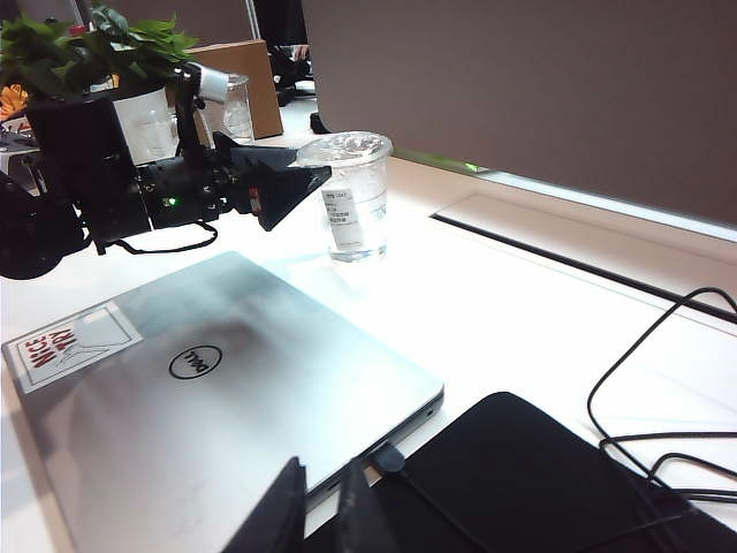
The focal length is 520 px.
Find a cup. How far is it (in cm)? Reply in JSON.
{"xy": [354, 195], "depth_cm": 51.3}
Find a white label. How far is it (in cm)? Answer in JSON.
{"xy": [88, 336], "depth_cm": 45.9}
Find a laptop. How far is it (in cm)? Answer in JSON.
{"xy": [169, 398], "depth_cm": 37.8}
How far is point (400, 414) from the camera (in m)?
0.339
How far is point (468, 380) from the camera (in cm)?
38.9
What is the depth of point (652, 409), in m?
0.347
